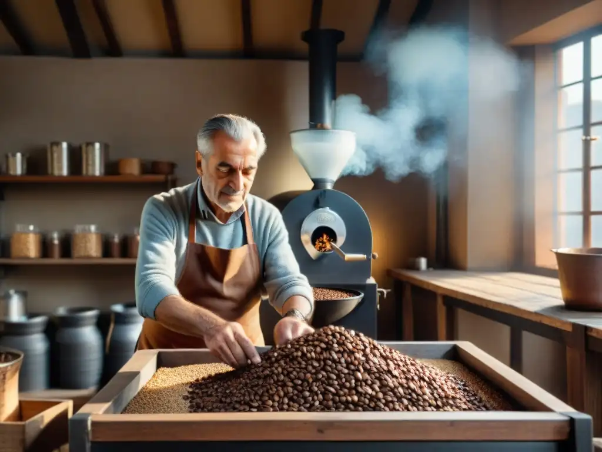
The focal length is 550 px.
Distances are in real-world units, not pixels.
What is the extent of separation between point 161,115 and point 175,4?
837 mm

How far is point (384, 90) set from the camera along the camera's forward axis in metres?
4.38

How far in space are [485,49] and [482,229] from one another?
3.91ft

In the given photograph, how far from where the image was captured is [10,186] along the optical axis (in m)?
4.33

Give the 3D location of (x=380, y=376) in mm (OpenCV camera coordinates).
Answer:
(169, 318, 1170)

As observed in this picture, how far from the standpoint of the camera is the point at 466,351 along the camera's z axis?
1507 mm

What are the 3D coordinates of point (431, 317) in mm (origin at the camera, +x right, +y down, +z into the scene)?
(897, 630, 3803)

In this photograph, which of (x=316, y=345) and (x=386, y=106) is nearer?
(x=316, y=345)

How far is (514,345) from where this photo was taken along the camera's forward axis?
3.30m

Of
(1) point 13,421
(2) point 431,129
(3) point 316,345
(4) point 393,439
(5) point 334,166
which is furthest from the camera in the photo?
(2) point 431,129

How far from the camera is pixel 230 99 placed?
14.4 ft

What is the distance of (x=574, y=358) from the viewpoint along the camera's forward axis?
1.99m

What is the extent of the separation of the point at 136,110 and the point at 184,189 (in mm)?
2704

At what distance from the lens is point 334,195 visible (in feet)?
10.0

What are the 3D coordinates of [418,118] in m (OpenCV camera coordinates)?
(0.87, -0.80, 4.11)

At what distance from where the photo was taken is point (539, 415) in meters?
0.98

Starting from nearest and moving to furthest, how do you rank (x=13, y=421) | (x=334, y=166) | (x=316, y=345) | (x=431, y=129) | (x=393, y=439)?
(x=393, y=439) < (x=316, y=345) < (x=13, y=421) < (x=334, y=166) < (x=431, y=129)

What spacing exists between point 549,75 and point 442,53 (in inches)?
28.9

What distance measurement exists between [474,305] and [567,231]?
1.05 metres

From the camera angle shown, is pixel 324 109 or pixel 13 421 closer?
pixel 13 421

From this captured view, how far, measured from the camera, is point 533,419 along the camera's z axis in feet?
3.17

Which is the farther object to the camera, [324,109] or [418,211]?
[418,211]

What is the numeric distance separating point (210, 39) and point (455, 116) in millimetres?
1980
